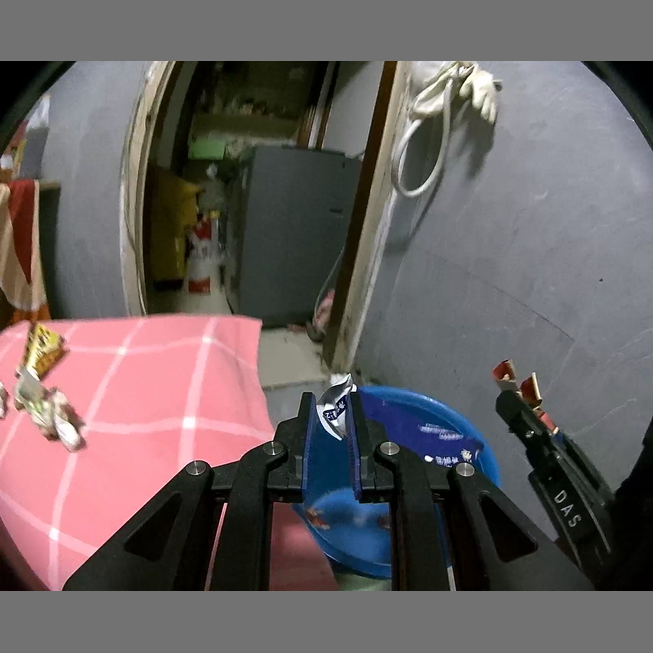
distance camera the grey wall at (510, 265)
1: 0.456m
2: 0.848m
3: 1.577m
1
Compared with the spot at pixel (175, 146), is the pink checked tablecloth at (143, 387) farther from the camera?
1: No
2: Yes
1
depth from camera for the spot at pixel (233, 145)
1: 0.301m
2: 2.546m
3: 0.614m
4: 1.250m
4
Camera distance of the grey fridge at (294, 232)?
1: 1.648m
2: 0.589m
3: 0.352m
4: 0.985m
4
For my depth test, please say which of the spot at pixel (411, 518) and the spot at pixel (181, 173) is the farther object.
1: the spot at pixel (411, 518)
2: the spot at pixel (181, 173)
2
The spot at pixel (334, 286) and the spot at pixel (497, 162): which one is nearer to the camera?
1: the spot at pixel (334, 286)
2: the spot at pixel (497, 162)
2
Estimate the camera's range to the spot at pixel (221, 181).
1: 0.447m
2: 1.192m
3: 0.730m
2
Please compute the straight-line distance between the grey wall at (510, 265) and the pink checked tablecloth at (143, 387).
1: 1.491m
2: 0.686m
2
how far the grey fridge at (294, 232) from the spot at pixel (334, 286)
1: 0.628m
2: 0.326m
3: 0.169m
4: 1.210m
2
